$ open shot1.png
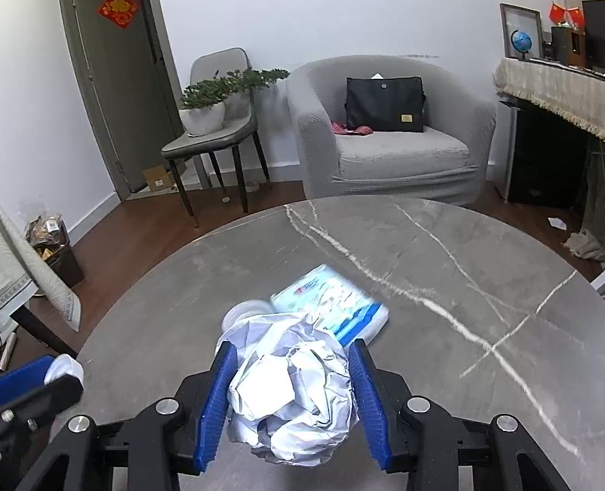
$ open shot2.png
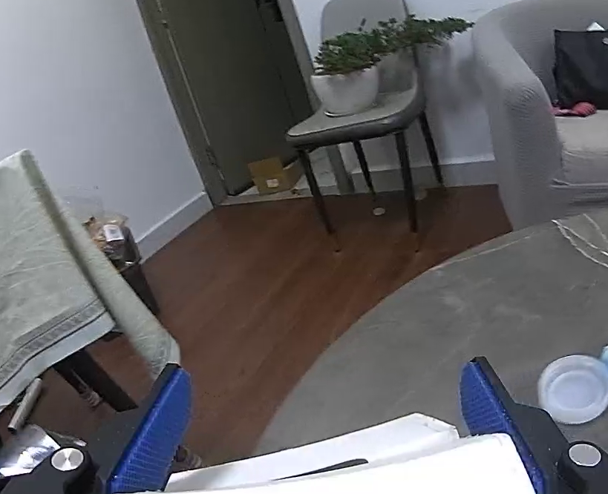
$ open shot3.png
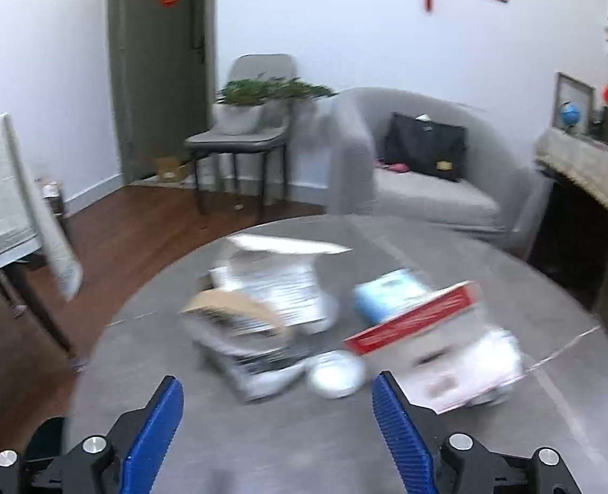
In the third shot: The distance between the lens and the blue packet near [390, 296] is 9.6 inches.
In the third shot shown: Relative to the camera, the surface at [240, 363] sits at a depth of 7.1 inches.
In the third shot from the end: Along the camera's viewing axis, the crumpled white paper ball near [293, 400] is 3.6 inches out.
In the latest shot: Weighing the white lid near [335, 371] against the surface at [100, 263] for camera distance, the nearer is the white lid near [335, 371].
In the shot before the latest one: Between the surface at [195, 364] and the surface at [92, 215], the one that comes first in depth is the surface at [195, 364].
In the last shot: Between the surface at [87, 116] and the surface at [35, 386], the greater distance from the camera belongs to the surface at [87, 116].
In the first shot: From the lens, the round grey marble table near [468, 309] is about 8.1 inches away.
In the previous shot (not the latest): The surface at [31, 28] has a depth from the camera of 61.7 inches.
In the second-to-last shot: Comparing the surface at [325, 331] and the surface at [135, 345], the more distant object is the surface at [325, 331].
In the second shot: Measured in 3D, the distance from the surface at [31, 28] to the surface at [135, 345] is 67.5 inches.
